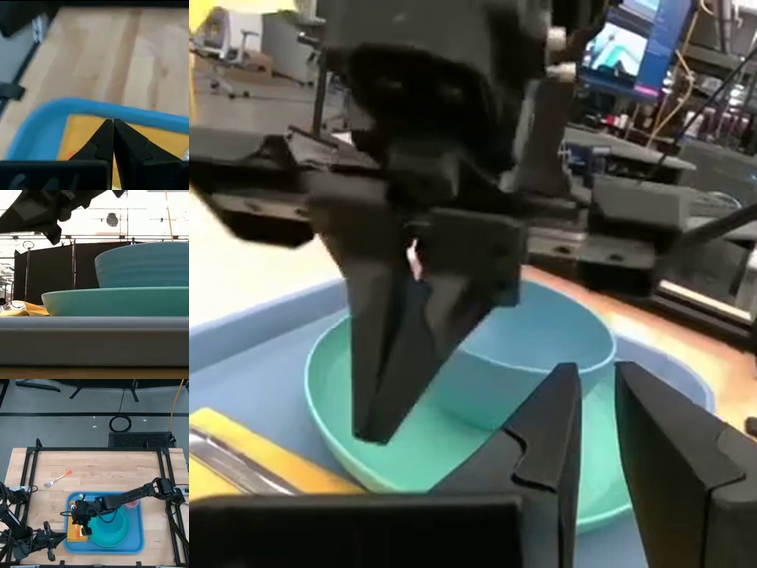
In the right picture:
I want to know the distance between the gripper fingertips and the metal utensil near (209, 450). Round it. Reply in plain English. Distance from the fingertips to the metal utensil near (209, 450): 0.26 meters.
